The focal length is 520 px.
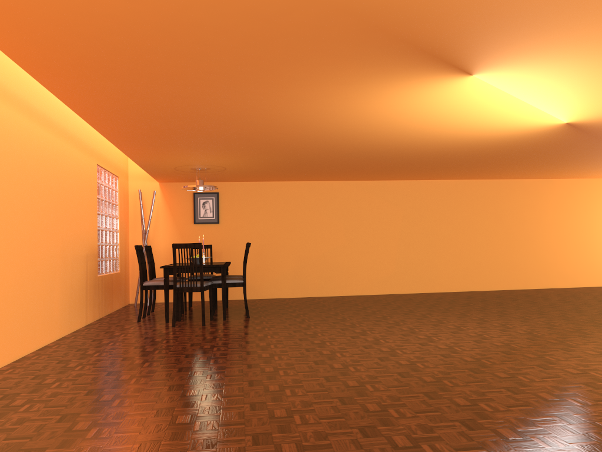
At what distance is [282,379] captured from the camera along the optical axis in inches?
114

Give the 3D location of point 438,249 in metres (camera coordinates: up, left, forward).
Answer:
(-0.36, -2.09, 7.95)

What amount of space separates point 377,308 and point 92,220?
333 centimetres

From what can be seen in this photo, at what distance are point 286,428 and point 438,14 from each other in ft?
6.07

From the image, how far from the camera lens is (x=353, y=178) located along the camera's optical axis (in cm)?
752

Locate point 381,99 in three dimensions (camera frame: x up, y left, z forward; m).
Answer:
(0.85, -0.55, 3.53)

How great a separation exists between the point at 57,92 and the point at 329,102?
1728 millimetres

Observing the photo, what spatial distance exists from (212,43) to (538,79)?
198cm

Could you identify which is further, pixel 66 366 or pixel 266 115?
pixel 266 115

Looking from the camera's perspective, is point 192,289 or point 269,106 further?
point 192,289

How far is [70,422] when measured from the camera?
2251mm

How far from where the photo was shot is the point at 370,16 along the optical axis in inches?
88.3

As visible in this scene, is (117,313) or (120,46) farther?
(117,313)

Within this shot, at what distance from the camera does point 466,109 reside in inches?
151

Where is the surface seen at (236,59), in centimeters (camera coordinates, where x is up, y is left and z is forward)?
(87, 33, 271)

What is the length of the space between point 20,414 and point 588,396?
262 centimetres

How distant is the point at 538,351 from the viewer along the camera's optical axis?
3481 mm

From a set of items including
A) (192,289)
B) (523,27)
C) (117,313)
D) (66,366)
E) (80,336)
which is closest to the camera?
(523,27)

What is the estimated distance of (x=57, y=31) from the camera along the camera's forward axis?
2.32 meters

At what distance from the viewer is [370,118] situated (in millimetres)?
4041

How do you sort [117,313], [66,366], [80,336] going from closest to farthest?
[66,366] → [80,336] → [117,313]

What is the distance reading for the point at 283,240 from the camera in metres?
7.67

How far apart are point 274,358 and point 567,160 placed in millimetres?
4809
